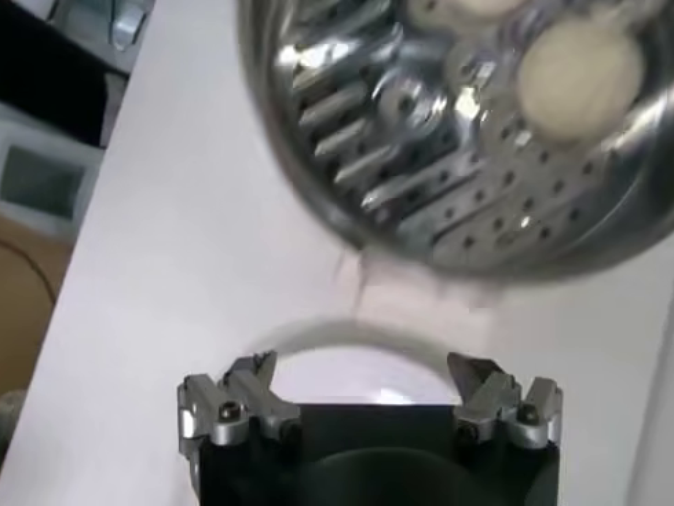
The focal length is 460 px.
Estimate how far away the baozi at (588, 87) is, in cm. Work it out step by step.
Actual size ~ 7.3 cm
Endpoints: (536, 40), (621, 116)
Apparent size = sqrt((621 - 536)**2 + (116 - 40)**2) = 114 px
Distance = focal length * actual size / apparent size = 460 * 7.3 / 114 = 29.5 cm
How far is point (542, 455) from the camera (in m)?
0.145
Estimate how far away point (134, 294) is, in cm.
44.7
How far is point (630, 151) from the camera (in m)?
0.311
